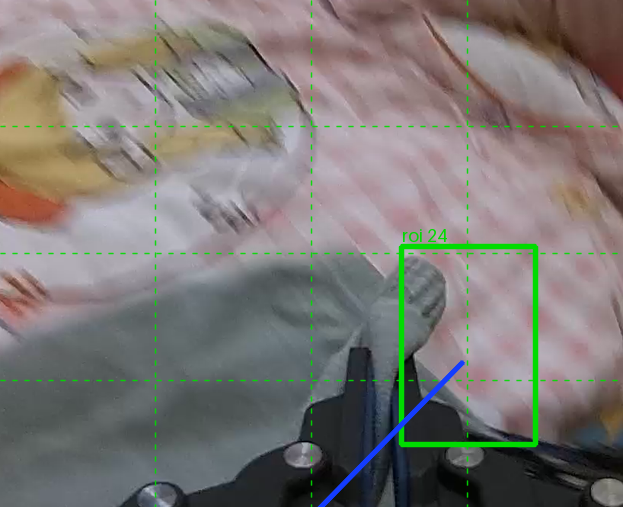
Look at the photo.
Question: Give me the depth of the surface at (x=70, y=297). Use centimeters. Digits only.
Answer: 20.1

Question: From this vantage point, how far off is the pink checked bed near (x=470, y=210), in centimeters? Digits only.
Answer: 31.5

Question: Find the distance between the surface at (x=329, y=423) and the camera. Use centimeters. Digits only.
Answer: 9.2

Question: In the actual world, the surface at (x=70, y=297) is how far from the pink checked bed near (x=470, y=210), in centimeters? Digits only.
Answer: 26.0

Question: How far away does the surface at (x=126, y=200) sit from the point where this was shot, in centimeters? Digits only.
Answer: 24.6

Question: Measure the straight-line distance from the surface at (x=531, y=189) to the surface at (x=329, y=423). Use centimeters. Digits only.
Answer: 32.2

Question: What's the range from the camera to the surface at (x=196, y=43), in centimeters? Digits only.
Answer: 35.2

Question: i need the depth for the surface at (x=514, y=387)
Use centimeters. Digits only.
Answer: 21.9

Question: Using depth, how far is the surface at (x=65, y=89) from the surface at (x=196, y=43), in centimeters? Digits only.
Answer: 11.8

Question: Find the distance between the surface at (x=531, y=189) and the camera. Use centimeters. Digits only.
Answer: 34.8

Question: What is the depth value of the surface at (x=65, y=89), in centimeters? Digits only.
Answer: 29.1

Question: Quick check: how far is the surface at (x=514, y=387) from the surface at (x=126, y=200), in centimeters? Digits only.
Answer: 23.1

